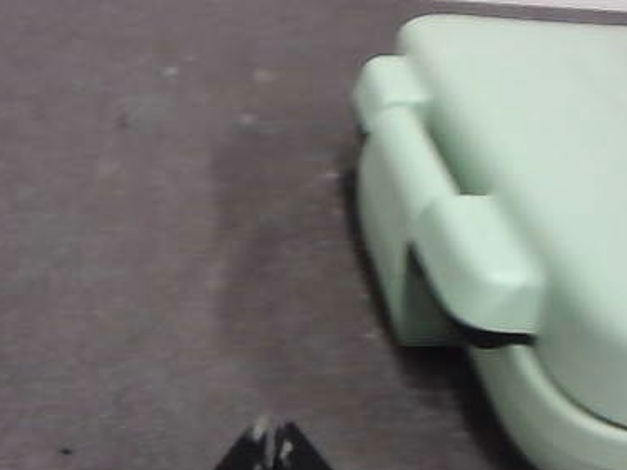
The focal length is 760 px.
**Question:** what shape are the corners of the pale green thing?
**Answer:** rounded

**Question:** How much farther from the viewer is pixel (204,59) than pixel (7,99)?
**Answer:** The depth gap between pixel (7,99) and the farther pixel (204,59) is 8.9 centimetres.

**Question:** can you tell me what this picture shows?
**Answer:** a pale green appliance-like object with a handle sits on a dark brownish surface, with the dark tips of a gripper at the bottom edge.

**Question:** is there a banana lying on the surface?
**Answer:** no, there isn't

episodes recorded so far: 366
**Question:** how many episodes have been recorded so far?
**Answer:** 366 episodes have been recorded so far.

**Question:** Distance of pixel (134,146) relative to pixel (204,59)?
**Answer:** Taking depth into account, pixel (204,59) and pixel (134,146) are 14.0 centimetres apart.

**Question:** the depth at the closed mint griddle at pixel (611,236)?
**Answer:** The distance from the camera to the closed mint griddle at pixel (611,236) is 23.8 centimetres.

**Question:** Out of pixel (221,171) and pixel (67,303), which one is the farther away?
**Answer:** Seen from the camera, of pixel (221,171) and pixel (67,303) the further one is pixel (221,171).

